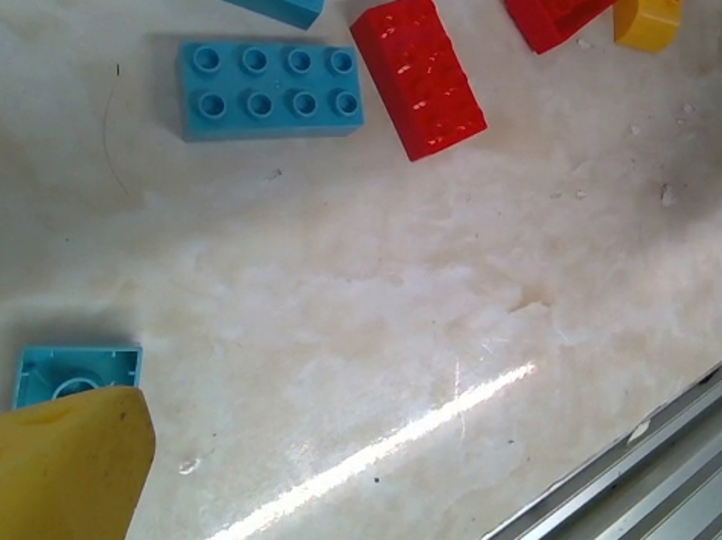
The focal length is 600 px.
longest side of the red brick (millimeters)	64
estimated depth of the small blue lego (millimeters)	180
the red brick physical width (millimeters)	37
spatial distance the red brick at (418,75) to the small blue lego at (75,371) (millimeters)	159
